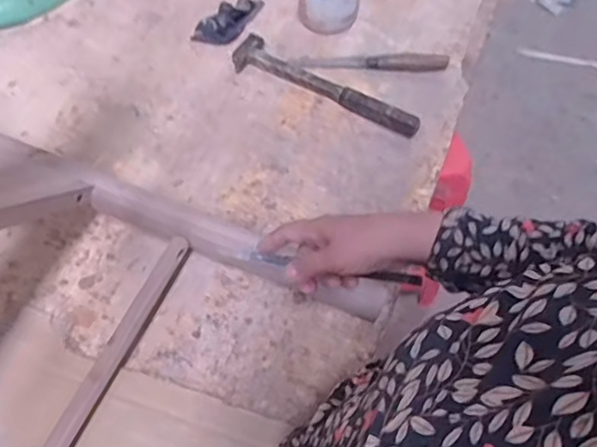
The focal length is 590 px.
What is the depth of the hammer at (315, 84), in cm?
77.9
